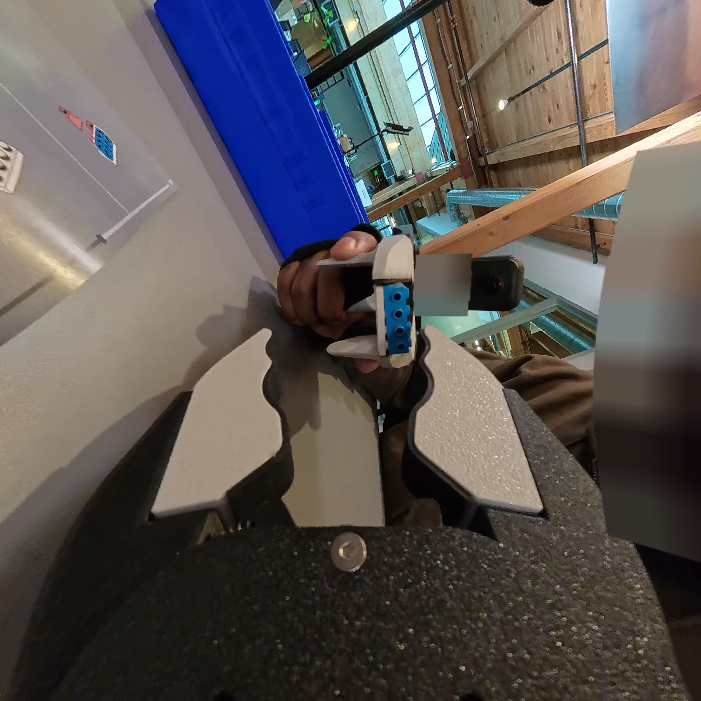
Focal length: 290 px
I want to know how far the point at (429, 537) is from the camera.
It's 5.1 cm away.
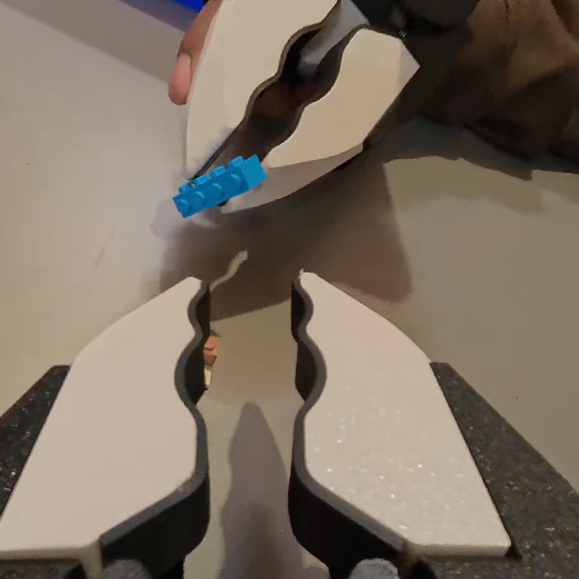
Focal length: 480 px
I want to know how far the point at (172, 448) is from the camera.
It's 7.4 cm away.
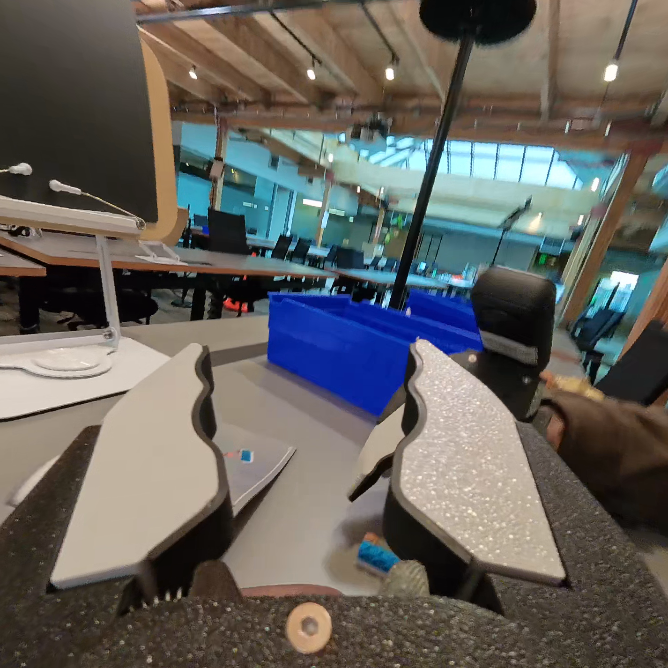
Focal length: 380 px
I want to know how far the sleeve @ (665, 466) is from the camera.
It's 33.9 cm away.
